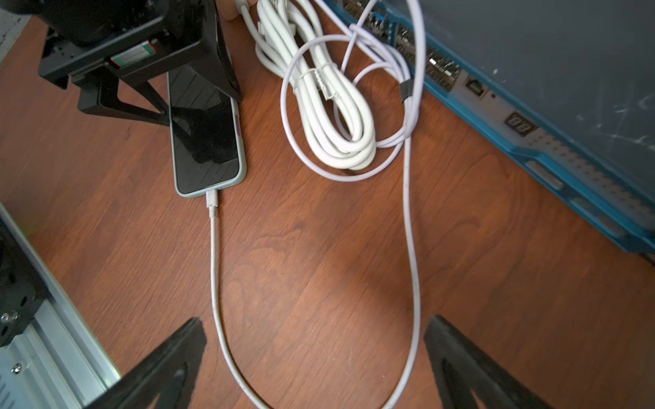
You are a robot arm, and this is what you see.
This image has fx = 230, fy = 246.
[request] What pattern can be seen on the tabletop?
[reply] The tabletop has a reddish-brown wood grain pattern.
[request] For the log: distance between the point @ (532, 53) and the desk @ (319, 247) in centimetres? Round it. Don't use digits.
[reply] eighteen centimetres
[request] What's the camera depth reading for the phone @ (205, 141) in centimetres? Round it. Don't use digits.
[reply] twenty-three centimetres
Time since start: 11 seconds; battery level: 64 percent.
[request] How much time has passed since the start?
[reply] 11 seconds
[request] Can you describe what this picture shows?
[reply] A phone with a white cable plugged into it lies on a wooden surface, near a coiled white cable and a grey device with blue edges, with black gripper parts in view.
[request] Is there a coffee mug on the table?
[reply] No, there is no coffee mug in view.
[request] How much distance separates the camera from the desk @ (319, 247) in centimetres? Round it. Don't use digits.
[reply] nineteen centimetres
[request] How far does pixel (144, 190) sit from the phone @ (205, 141) in centimetres? Round it. Don't use digits.
[reply] nine centimetres
